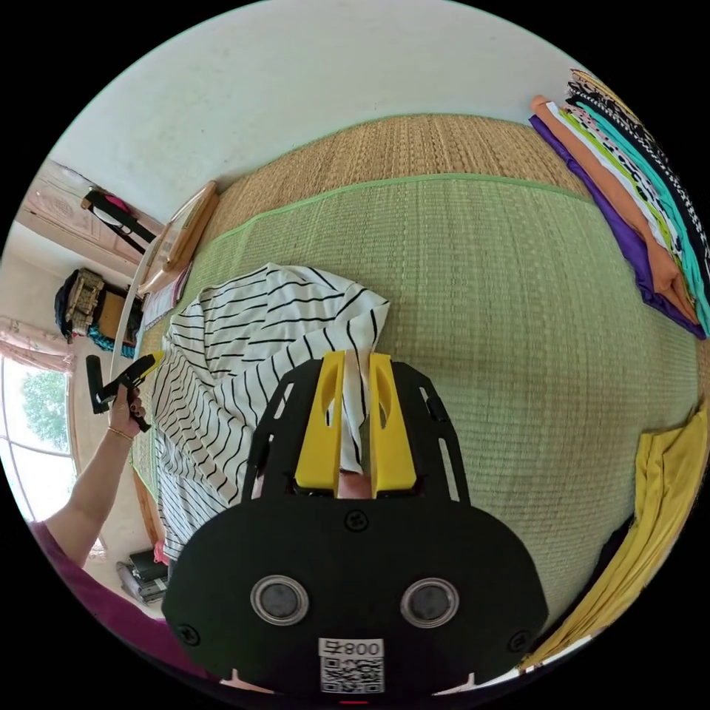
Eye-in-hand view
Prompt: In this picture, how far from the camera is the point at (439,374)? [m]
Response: Roughly 0.184 m

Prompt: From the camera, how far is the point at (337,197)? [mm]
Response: Roughly 270 mm

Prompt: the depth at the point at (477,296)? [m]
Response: Roughly 0.182 m

